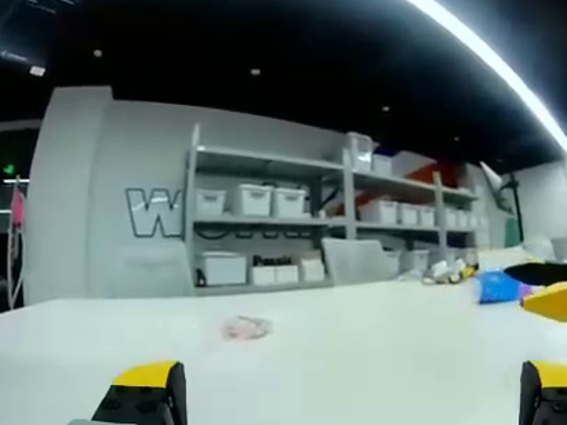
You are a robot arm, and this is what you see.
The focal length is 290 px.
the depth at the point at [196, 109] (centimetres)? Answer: 313.2 centimetres
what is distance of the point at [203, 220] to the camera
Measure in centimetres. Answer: 229.6 centimetres
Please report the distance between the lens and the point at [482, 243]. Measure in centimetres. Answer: 389.6 centimetres
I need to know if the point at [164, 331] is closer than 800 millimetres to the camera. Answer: Yes
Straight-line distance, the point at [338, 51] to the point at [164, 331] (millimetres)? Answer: 2705 millimetres
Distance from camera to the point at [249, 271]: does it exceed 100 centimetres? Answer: Yes
